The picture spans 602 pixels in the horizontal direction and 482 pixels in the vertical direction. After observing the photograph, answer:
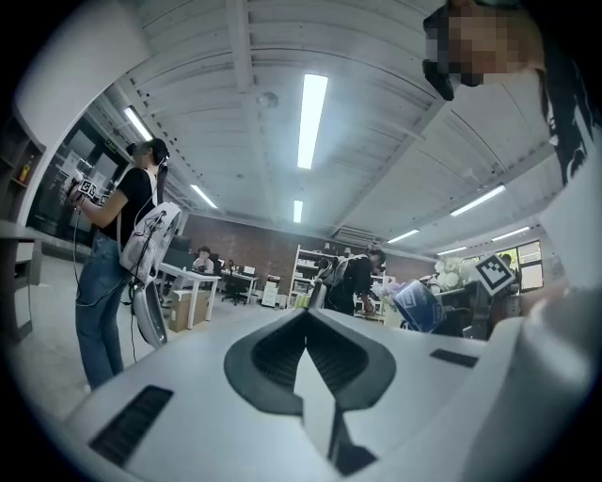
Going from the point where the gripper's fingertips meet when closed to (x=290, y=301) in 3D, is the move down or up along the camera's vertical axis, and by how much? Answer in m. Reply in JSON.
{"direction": "down", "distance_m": 1.727}

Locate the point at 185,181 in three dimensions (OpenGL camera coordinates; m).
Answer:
(-3.209, 1.621, -3.078)

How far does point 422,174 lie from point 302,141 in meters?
2.10

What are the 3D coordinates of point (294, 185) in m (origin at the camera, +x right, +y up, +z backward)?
(-0.177, 1.193, -2.995)

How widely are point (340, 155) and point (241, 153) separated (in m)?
1.75

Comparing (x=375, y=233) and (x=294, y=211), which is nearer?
(x=294, y=211)

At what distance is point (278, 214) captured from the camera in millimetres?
4518

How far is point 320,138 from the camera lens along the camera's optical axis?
1774 millimetres

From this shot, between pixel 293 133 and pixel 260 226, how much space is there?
11.235 feet

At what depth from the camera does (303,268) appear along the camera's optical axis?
4456 mm

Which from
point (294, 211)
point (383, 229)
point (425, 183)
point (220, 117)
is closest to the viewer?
point (220, 117)

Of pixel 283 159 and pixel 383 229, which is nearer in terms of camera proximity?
pixel 283 159

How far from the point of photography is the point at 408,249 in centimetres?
467.6

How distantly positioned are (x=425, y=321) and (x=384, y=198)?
3.23 m

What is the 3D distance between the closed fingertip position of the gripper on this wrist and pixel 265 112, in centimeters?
225.1

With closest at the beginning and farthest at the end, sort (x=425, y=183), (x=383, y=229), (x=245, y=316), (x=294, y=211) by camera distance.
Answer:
(x=425, y=183), (x=245, y=316), (x=294, y=211), (x=383, y=229)

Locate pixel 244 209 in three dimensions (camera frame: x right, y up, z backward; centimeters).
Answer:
(-194.8, 102.2, -445.0)

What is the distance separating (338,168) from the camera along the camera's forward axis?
227.5 centimetres

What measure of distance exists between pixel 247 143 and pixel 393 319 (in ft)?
9.09

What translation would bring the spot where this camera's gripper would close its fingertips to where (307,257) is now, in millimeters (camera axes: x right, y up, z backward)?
(125, -500, -4416)

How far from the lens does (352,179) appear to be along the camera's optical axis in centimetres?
248.2

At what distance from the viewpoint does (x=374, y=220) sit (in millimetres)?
3793

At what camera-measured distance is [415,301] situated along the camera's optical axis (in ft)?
0.57

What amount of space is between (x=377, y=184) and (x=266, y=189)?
7.376ft

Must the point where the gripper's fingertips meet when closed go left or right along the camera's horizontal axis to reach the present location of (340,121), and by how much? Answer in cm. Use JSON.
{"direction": "right", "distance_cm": 46.0}

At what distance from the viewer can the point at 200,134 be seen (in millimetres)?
1759

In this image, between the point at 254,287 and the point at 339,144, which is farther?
the point at 254,287
